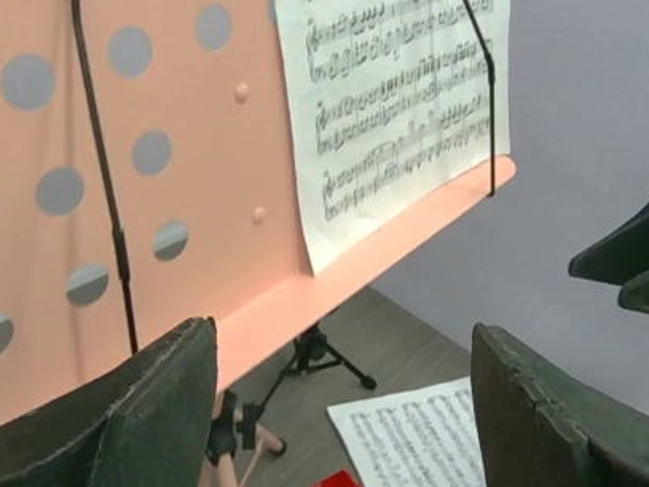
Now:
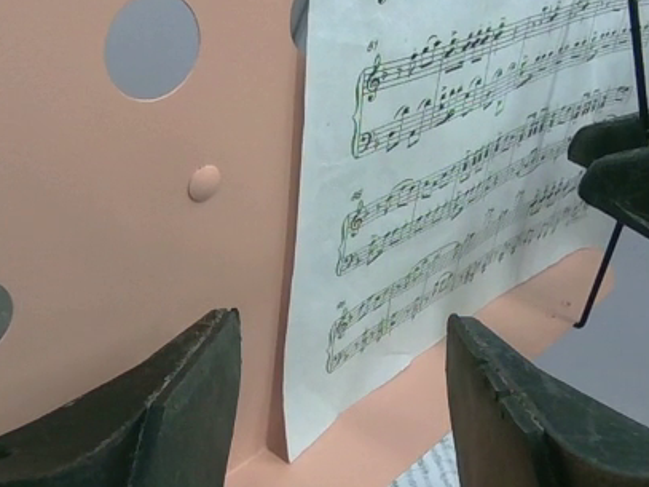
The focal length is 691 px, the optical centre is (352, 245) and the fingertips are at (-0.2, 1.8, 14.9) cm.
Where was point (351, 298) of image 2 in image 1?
[331, 170]
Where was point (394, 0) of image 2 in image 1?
out of view
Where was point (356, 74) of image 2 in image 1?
[304, 36]
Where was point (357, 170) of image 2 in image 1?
[317, 89]
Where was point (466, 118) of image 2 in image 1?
[375, 61]
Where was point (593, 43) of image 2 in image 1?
[452, 14]
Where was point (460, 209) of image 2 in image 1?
[388, 119]
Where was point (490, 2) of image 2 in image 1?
out of view
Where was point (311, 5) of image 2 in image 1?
[276, 4]
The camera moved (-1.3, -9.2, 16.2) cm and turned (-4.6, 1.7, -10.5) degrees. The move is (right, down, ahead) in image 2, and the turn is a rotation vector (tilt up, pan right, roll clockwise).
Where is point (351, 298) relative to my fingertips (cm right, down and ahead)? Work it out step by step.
In image 1: (331, 170)
Lens distortion: small
Without the rotation = (331, 170) rotated by (4.6, -1.7, 10.5) degrees = (330, 109)
Parallax in y = 109 - 298 = -189 px
Pixels from centre = 109 - 245 = -136 px
Depth = (focal length · move down - pixels from centre · move ahead) / parallax = (691 · (-9.2) - (-136) · 16.2) / (-189) = (-6357.2 - (-2203.2)) / (-189) = -4154 / (-189) = 22.0 cm
Right of the camera = (x - centre x) · depth / focal length = (351 - 352) · 22.0 / 691 = 0.0 cm
Down from the camera = (y - centre y) · depth / focal length = (298 - 245) · 22.0 / 691 = 1.7 cm
Offset = (right, down, depth) - fingertips = (0.0, 1.7, 22.0) - (-0.2, 1.8, 14.9) = (0.2, -0.1, 7.1) cm
Between the fingers? no
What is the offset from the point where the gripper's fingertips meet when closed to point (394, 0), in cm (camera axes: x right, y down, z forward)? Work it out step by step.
In image 1: out of view, so can't triangulate
Depth by eye ≈ 16.9 cm
Right of the camera = (x - centre x) · depth / focal length = (394 - 352) · 16.9 / 691 = 1.0 cm
Down from the camera = (y - centre y) · depth / focal length = (0 - 245) · 16.9 / 691 = -6.0 cm
Offset = (right, down, depth) - fingertips = (1.0, -6.0, 16.9) - (-0.2, 1.8, 14.9) = (1.2, -7.8, 2.0) cm
Between the fingers? no
